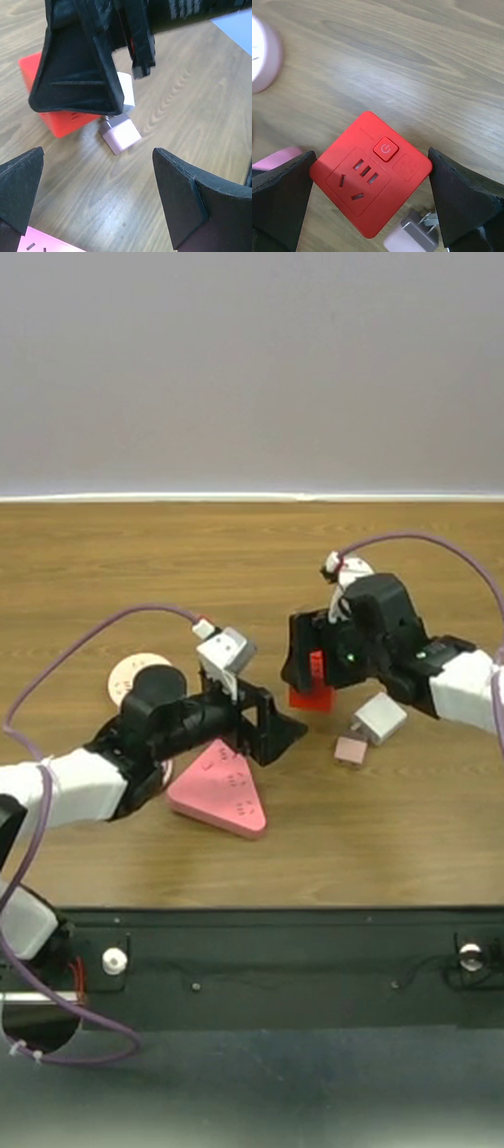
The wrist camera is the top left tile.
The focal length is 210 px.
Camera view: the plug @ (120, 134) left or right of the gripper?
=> Right.
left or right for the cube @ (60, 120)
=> Left.
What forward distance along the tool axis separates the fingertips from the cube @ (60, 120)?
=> 3.4 centimetres.
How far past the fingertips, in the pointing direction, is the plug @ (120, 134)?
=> 8.0 centimetres.
